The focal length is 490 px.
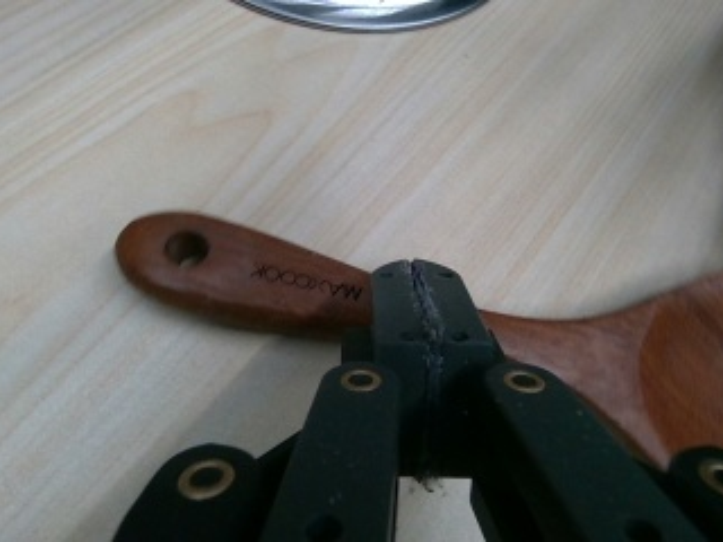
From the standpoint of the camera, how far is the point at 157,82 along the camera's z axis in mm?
148

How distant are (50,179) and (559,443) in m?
0.136

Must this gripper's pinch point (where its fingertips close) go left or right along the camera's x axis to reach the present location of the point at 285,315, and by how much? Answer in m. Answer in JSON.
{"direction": "left", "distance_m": 0.029}

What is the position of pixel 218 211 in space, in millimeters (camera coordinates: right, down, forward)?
(-39, -16, 132)

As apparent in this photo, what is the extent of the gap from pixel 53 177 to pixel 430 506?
0.125 meters

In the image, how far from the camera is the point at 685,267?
0.467ft

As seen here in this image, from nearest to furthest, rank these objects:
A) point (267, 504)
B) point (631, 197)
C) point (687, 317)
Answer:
point (267, 504) → point (687, 317) → point (631, 197)

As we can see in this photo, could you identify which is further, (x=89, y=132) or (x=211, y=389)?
(x=89, y=132)

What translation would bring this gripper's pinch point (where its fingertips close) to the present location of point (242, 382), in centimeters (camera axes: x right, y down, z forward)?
(-3.9, 1.9, 0.2)

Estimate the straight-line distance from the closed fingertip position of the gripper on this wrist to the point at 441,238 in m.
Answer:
0.031

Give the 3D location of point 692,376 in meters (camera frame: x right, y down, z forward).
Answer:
(0.073, 0.023, 0.106)

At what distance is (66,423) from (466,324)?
3.51 inches

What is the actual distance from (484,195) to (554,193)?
22 mm

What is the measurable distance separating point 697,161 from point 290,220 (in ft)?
0.444

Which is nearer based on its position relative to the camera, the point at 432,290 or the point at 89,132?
the point at 432,290

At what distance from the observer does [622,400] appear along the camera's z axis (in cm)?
9.6

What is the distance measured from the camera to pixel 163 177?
13.5 centimetres

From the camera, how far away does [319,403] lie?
67mm

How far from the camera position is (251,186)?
0.137 meters

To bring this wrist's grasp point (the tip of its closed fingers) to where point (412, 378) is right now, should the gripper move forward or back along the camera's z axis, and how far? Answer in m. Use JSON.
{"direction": "back", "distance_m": 0.035}

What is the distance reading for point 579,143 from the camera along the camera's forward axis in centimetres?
15.7

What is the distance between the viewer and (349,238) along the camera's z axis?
134 mm

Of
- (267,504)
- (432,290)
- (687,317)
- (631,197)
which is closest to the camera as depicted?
(267,504)

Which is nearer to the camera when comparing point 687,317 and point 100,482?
point 100,482

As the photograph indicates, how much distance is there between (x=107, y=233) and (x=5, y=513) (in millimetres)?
65

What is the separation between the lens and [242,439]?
0.361ft

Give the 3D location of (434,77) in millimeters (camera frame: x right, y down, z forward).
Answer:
(24, -64, 161)
